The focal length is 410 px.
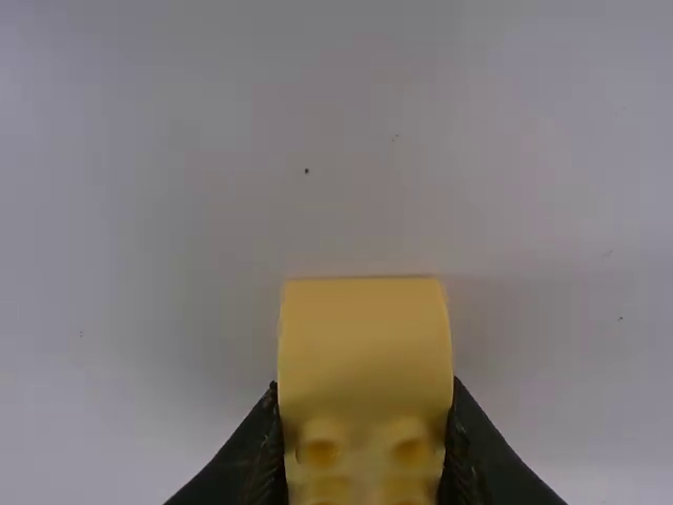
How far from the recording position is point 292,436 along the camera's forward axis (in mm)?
79

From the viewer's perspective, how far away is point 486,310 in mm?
93

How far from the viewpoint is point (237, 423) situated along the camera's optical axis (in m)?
0.108

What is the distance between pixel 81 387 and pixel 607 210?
126mm

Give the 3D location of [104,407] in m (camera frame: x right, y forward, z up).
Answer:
(-0.061, 0.103, -0.038)

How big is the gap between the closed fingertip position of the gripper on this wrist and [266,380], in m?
0.021

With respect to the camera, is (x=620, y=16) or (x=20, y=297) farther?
(x=20, y=297)

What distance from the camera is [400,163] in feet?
0.249

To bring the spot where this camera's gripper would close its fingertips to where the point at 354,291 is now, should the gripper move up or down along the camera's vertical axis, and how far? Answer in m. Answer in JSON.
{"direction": "up", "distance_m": 0.027}

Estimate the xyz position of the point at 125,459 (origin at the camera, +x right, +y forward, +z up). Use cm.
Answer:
(-6.1, 11.3, -5.6)

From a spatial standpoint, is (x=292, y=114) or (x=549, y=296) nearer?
(x=292, y=114)

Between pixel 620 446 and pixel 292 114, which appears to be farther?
pixel 620 446

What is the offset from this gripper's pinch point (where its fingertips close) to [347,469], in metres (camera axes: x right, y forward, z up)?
(0.000, -0.015, -0.007)

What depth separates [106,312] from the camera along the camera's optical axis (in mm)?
90

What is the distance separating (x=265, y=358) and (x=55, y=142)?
0.198 ft

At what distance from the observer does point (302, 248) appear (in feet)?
0.275

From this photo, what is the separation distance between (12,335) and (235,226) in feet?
0.195

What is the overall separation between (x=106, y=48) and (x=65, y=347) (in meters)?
0.067

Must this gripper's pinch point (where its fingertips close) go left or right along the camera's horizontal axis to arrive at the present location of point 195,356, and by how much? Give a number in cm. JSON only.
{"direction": "left", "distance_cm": 3.6}

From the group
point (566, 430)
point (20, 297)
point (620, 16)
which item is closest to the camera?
point (620, 16)

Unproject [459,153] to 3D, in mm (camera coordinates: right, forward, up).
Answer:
(21, 75, 19)

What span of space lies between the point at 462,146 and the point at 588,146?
24 mm

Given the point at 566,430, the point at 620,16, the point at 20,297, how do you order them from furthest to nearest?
the point at 566,430 > the point at 20,297 > the point at 620,16

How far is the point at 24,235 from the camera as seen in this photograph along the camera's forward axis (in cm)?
8.0

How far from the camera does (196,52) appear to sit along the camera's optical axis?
0.217 feet

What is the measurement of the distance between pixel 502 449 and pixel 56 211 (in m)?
0.090

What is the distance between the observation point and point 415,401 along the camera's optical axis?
0.256ft
